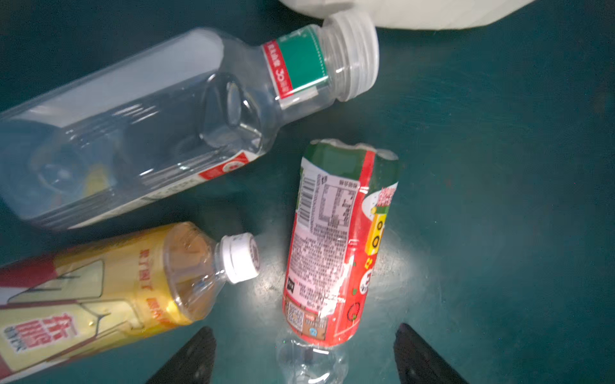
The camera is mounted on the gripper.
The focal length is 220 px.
camera to the spot at pixel x=275, y=18 distance pls
~14.5 centimeters
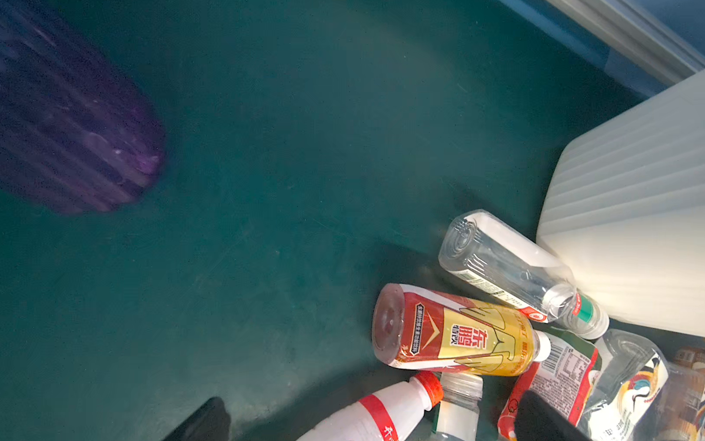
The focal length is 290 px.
camera to the spot at pixel x=196, y=437 distance pls
~7.7 centimeters
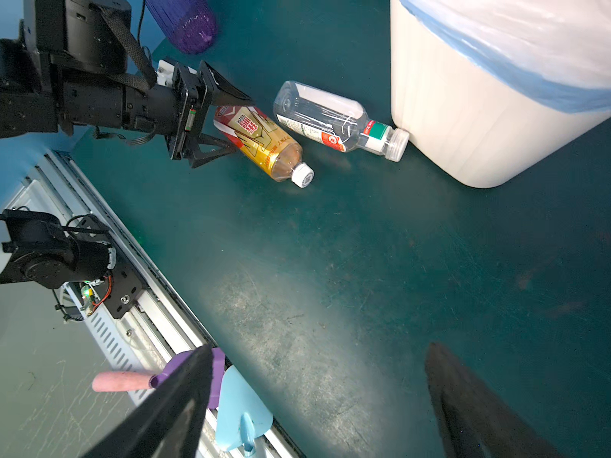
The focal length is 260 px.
camera to the spot at pixel x=152, y=408 distance pls
~6.8 centimeters
